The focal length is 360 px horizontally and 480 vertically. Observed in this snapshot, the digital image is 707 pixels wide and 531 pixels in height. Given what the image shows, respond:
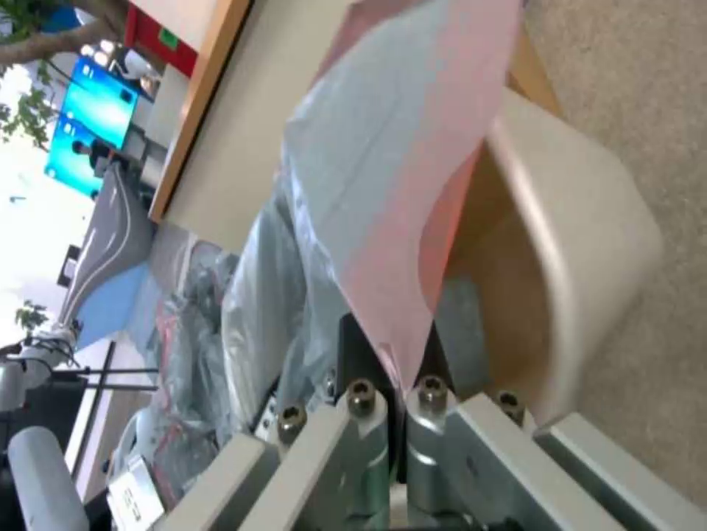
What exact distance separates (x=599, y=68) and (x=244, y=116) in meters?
0.463

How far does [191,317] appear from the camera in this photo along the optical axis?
3.235ft

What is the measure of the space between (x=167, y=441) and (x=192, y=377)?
12.8 centimetres

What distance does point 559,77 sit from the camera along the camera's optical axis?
525 mm

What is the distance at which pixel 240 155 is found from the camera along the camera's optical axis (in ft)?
1.280

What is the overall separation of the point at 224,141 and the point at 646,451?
47.0 cm

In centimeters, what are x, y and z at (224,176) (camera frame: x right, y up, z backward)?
(-14.6, 7.6, -40.6)

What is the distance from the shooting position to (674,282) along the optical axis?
0.361 m

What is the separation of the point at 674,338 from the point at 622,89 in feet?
0.798

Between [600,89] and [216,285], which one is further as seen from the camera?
[216,285]

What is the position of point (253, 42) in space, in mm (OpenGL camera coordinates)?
(-87, 146, -313)

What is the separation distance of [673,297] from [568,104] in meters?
0.244

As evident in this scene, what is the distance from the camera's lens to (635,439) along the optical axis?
0.339 m

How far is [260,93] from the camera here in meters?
0.345

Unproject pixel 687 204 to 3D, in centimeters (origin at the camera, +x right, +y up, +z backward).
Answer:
(34.8, 4.8, -37.1)

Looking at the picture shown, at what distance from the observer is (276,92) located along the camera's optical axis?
13.66 inches

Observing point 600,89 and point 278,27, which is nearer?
point 278,27

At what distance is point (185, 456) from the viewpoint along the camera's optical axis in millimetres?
910

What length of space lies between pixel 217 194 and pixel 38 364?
1164 mm

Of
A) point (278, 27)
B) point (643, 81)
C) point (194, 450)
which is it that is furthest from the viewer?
point (194, 450)

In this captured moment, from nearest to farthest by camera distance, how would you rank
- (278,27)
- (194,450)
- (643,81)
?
(278,27) → (643,81) → (194,450)

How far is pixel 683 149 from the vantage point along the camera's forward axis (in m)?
0.385

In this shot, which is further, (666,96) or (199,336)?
(199,336)
